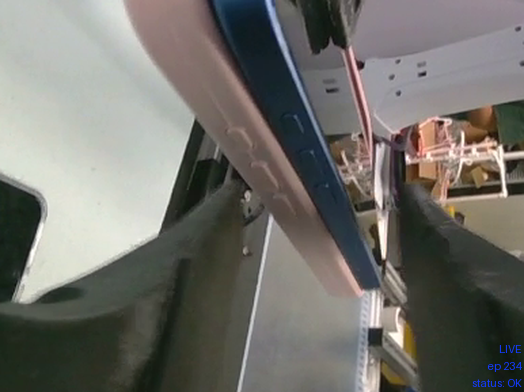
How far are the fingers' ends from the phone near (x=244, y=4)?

8.5 centimeters.

